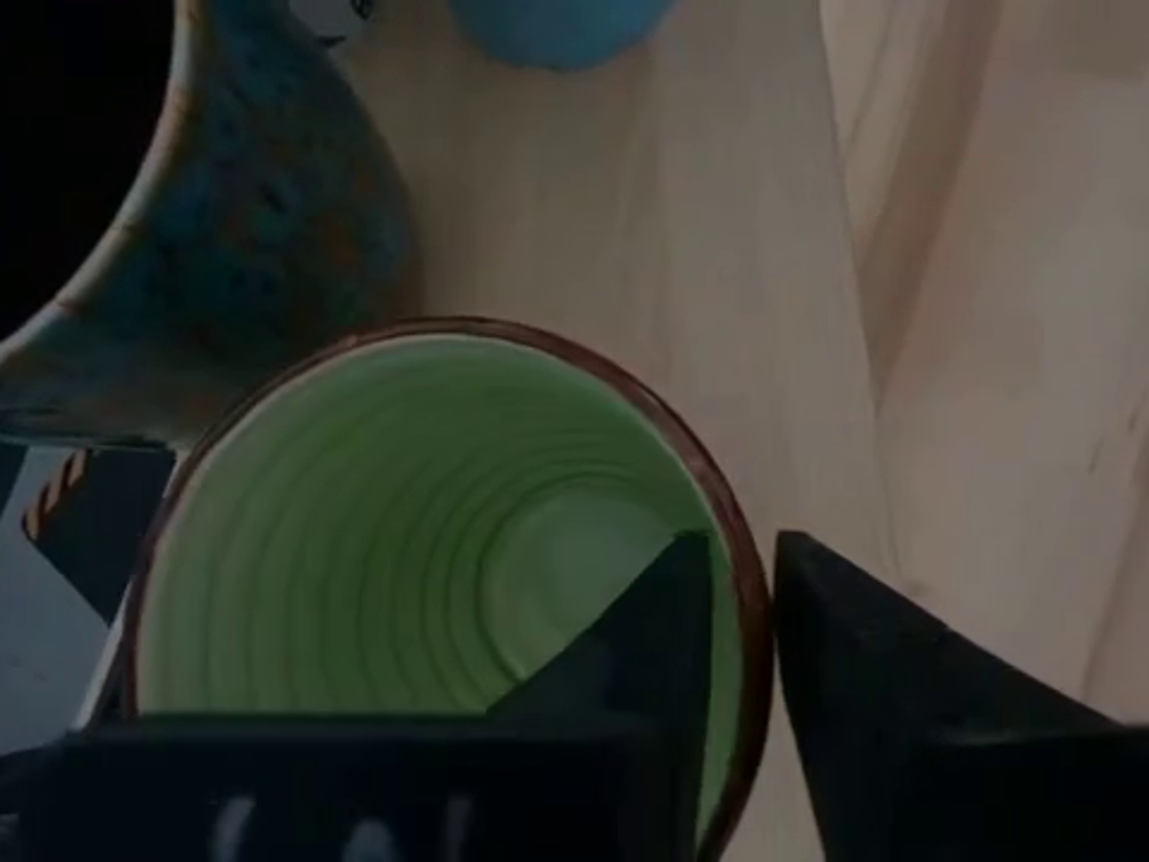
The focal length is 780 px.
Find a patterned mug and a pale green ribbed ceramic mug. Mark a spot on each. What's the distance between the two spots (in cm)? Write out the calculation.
Patterned mug: pixel (163, 238), depth ~ 10.3 cm
Pale green ribbed ceramic mug: pixel (420, 511), depth ~ 14.0 cm
Gap across the image ~ 4.6 cm
Depth gap = 14.0 - 10.3 = 3.7 cm
Straight-line distance = sqrt(gap across the image**2 + depth gap**2) = sqrt(4.6**2 + 3.7**2) = 5.9 cm
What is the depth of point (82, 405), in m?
0.116
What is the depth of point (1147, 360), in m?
0.328
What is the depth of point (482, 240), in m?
0.210
